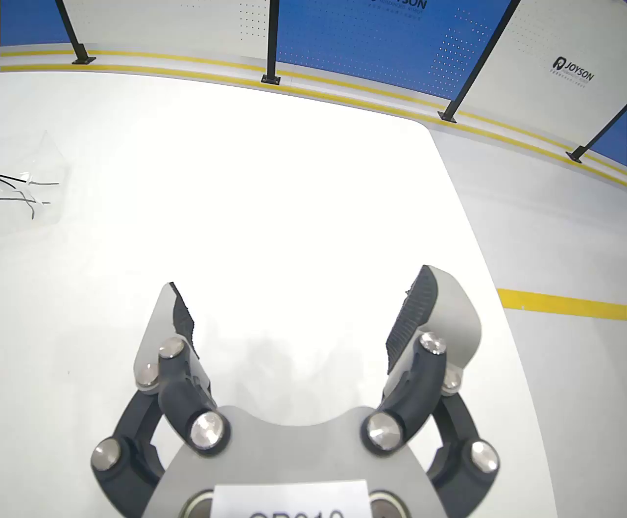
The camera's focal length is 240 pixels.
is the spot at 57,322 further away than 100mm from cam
yep
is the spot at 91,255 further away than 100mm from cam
yep
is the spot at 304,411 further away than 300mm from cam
nope
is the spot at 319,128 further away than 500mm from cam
nope
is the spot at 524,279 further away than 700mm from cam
yep
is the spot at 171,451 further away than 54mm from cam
yep
